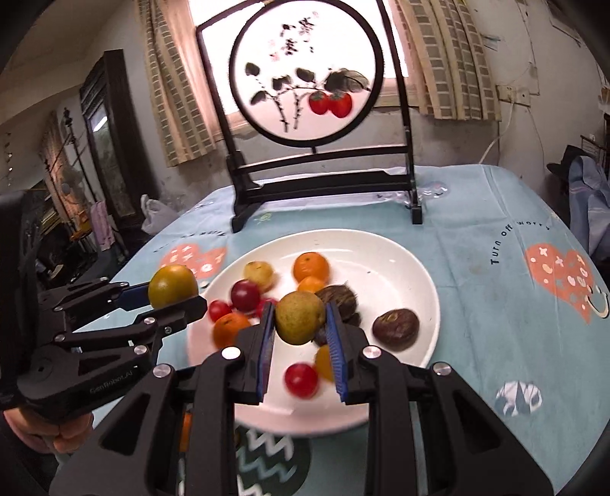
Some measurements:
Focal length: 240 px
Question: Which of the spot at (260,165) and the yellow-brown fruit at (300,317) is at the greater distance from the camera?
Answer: The spot at (260,165).

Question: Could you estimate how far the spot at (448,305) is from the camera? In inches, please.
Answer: 8.0 inches.

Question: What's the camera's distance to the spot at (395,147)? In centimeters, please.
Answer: 34.7 centimeters.

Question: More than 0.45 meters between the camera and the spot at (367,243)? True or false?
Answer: False.

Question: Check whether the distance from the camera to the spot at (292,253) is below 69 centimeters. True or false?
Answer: True.

